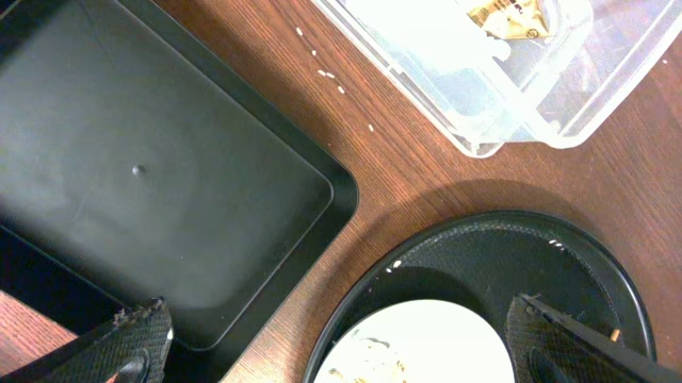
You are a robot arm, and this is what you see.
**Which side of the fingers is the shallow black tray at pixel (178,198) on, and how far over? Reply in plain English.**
The side-to-side move that centers the gripper on the shallow black tray at pixel (178,198) is 0.120 m left.

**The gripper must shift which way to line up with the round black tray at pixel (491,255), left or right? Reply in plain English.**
Compared with the jaws, the round black tray at pixel (491,255) is off to the right.

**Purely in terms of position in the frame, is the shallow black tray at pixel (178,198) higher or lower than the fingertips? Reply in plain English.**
In the frame, the shallow black tray at pixel (178,198) appears higher than the fingertips.

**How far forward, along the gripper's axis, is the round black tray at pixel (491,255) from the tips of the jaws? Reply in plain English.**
The approach-axis offset between the TCP and the round black tray at pixel (491,255) is 0.188 m.

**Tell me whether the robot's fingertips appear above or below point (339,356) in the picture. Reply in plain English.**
In the picture, the robot's fingertips are above point (339,356).

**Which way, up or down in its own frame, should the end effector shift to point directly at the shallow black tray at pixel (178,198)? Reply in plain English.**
In the gripper's frame, the vertical direction toward the shallow black tray at pixel (178,198) is down.

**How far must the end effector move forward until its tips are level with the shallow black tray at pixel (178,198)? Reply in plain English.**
Counting only the direction the gripper points, the shallow black tray at pixel (178,198) is ahead of the jaw tips by 0.155 m.

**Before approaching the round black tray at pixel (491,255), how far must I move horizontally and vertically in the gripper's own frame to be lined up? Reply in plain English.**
To line the gripper up with the round black tray at pixel (491,255) in its own frame, it should move 0.137 m right and 0.119 m down.

